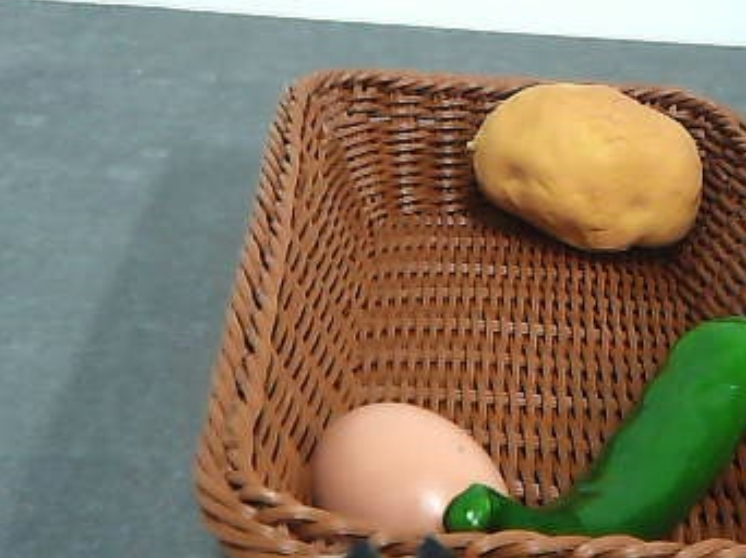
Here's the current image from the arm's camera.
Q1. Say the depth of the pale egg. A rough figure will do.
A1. 241 millimetres

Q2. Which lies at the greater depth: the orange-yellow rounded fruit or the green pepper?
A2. the orange-yellow rounded fruit

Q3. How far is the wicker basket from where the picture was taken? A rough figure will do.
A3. 372 millimetres

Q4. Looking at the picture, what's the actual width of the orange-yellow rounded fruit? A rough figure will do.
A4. 64 millimetres

